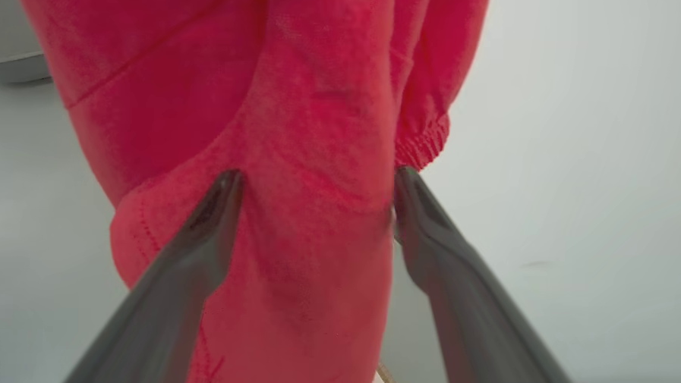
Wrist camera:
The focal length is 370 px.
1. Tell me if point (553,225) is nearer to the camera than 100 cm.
yes
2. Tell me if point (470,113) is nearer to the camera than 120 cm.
yes
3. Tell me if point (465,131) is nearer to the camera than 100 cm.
yes
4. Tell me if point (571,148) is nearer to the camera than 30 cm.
no
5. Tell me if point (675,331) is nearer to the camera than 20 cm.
no
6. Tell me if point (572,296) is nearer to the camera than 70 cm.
yes
